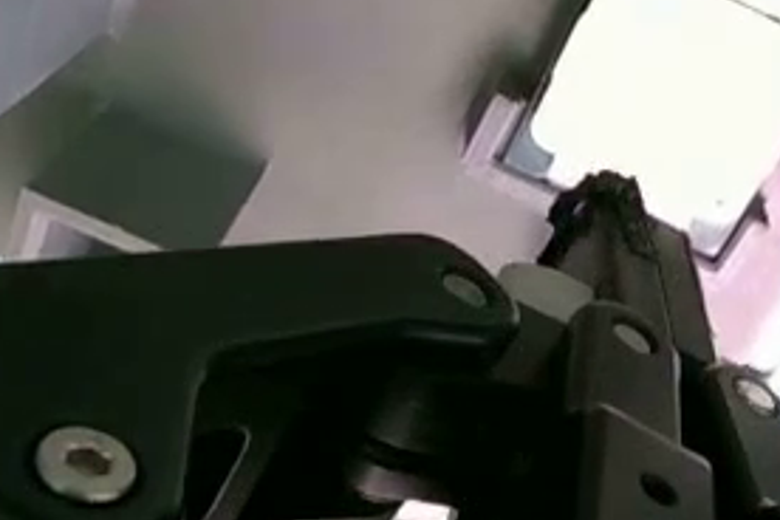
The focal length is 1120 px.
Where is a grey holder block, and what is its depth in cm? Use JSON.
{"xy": [134, 185], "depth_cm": 20.3}
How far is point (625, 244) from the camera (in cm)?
15.7
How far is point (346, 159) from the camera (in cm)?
22.4
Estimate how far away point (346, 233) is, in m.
0.23
